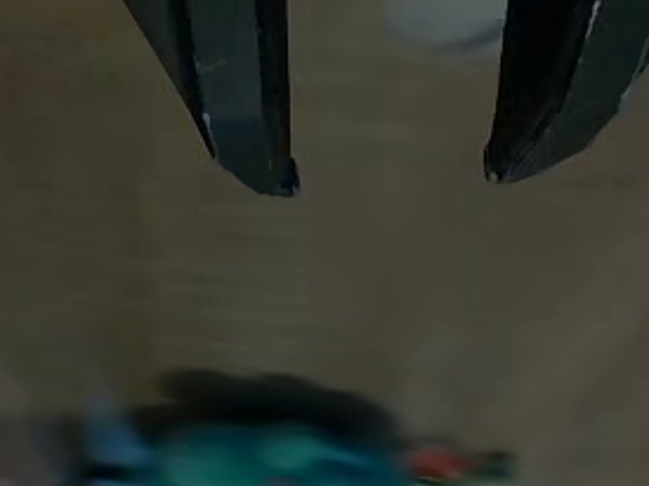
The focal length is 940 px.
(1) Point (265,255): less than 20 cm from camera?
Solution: no
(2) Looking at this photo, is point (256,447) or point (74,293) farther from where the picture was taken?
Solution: point (256,447)
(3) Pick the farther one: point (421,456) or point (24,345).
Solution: point (421,456)
